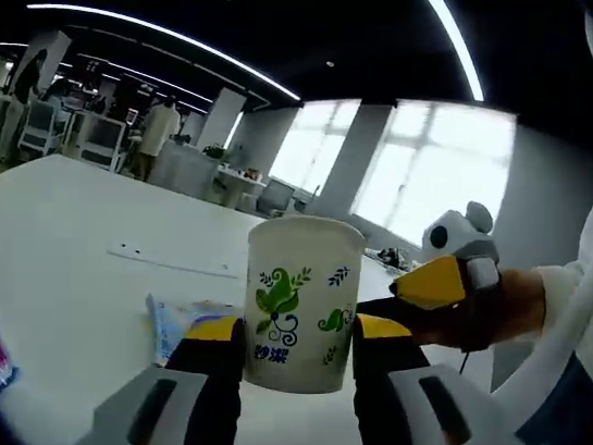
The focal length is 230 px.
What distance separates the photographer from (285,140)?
4.68m

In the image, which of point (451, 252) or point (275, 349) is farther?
point (451, 252)

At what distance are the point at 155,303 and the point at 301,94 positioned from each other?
497.4 cm

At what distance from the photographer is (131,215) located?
48.1cm

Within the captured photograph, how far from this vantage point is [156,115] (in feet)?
6.70

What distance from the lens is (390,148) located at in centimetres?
275.1

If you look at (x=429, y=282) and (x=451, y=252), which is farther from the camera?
(x=451, y=252)

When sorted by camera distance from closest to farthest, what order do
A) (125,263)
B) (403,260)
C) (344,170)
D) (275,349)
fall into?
(275,349)
(125,263)
(403,260)
(344,170)

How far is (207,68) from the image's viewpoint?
13.778 feet

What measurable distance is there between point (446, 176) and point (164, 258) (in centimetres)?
260.7

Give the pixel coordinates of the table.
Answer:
(62, 242)

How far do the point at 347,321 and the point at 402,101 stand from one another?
3485 mm

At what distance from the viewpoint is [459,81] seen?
191.7 centimetres

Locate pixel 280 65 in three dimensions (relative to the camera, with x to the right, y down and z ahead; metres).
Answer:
(-0.311, -2.902, 3.545)

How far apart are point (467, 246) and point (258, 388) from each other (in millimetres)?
273

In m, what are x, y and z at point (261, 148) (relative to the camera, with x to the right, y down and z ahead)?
(-0.856, -1.809, 5.390)

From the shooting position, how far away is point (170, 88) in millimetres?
4692

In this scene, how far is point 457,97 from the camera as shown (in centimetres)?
209.1
